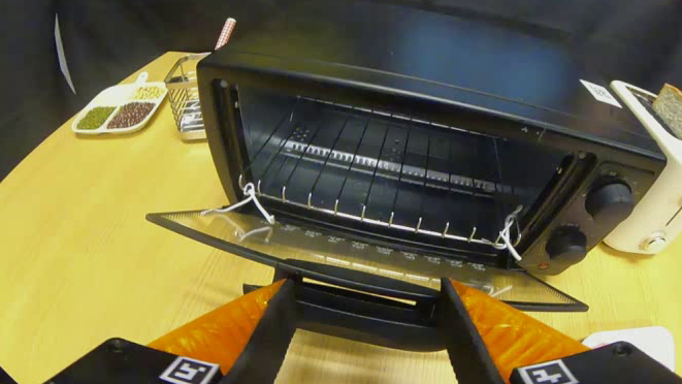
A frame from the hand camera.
Give me the depth of the door handle at x=361, y=284.
Answer: 0.155 meters
Find the depth of the point at x=185, y=187.
Answer: 0.384 meters
How far away does the divided dish at x=121, y=109 sit from the point where this was shot?
Answer: 0.474 meters
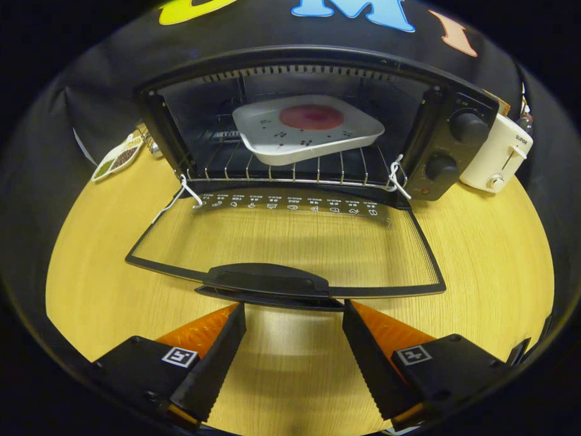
Give me the depth of the black toaster oven at x=317, y=128.
Answer: 0.213 meters
Find the depth of the point at x=399, y=216.
Answer: 0.207 meters
How far away does the point at x=153, y=117 sit from the point where this was shot?
Answer: 0.138 meters
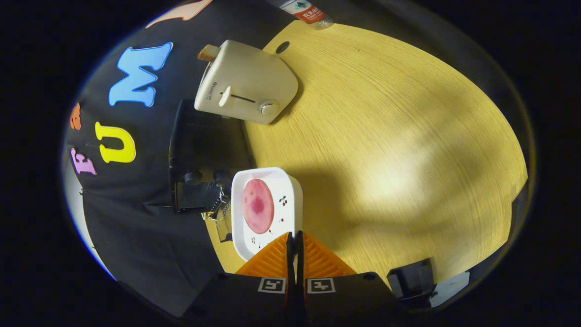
Give me the depth of the black toaster oven at x=197, y=161.
Answer: 0.273 meters
Find the depth of the pale wooden table at x=399, y=150.
Answer: 0.147 meters
How far away does the cream pop-up toaster at x=246, y=82 sit from the point where this was shot?
Answer: 0.216 meters
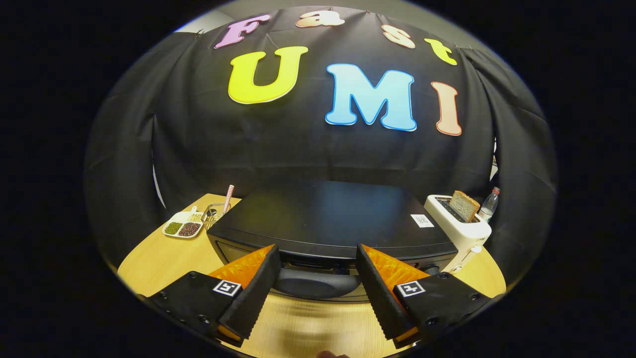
Give me the depth of the red-checked straw at x=228, y=198.
Answer: 0.385 meters
Find the depth of the point at x=434, y=264.
Answer: 0.141 meters
How far away does the point at x=274, y=144 sit from the point where this was shot?
Answer: 0.537 meters
